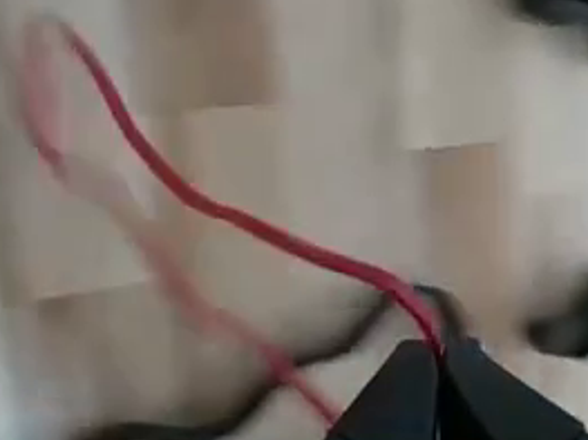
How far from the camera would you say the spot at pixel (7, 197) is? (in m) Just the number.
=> 0.209
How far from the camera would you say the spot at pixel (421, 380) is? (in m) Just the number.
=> 0.085
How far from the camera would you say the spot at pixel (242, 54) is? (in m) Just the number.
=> 0.226
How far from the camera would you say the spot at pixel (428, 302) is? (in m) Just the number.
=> 0.242
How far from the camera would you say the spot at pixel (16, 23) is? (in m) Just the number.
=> 0.209
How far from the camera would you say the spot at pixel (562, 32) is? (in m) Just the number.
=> 0.259
